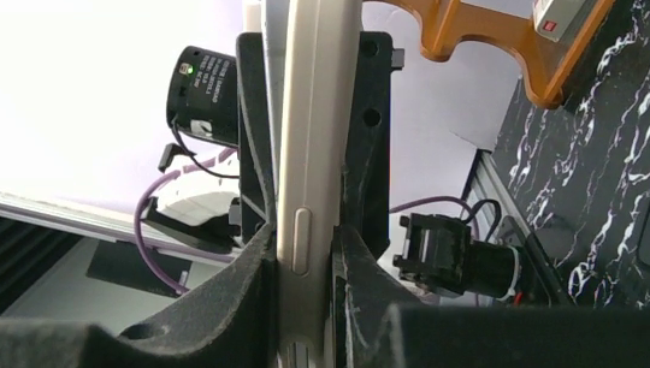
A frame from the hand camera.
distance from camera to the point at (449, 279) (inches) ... 22.2
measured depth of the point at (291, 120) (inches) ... 4.2
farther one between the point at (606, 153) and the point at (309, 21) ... point at (606, 153)
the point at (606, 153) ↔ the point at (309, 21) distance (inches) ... 18.3
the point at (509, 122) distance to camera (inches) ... 30.5
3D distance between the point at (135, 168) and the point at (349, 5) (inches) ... 35.5
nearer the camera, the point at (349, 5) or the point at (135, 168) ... point at (349, 5)
